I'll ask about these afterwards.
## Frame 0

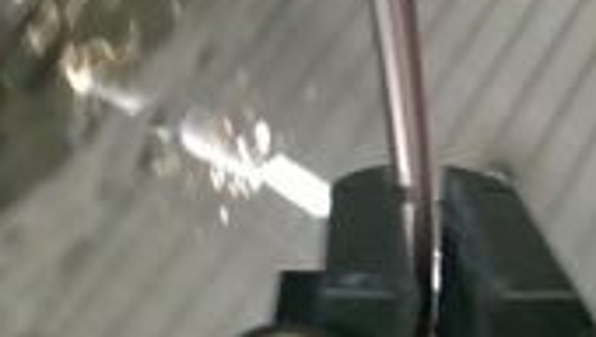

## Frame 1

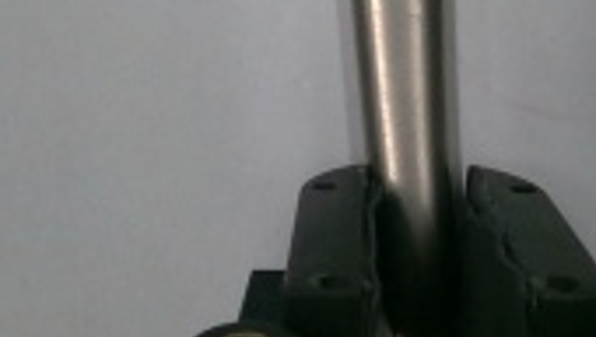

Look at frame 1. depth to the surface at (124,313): 4.6 inches
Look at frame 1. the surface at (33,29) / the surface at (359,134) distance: 2.1 inches
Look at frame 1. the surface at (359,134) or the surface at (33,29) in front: The surface at (359,134)
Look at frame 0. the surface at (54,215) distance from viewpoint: 7.4 inches
